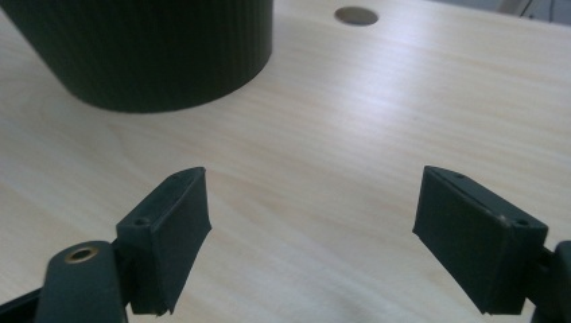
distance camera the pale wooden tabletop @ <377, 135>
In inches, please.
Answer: 8in
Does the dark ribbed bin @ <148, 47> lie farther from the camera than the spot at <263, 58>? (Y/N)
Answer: N
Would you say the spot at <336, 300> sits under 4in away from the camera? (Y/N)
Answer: N
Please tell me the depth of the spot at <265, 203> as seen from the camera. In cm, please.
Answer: 18cm
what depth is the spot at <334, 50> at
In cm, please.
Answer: 29cm
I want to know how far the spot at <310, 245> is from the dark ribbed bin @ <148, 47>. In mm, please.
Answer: 158mm
